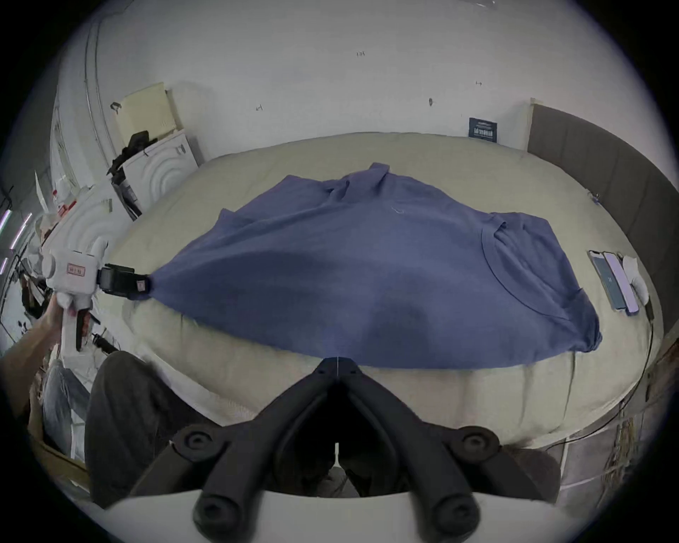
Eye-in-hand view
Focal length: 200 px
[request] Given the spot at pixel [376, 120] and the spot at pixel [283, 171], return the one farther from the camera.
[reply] The spot at pixel [376, 120]
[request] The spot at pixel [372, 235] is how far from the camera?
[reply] 26.2 centimetres
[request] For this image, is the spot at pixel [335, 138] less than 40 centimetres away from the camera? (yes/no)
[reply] No
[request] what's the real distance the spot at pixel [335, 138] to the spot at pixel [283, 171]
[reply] 44.0 centimetres
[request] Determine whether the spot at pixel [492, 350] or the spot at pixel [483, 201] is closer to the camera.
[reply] The spot at pixel [492, 350]
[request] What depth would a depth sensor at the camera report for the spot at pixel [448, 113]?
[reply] 73.1 centimetres
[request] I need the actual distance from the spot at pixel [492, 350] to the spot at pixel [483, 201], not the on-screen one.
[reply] 29.2 centimetres
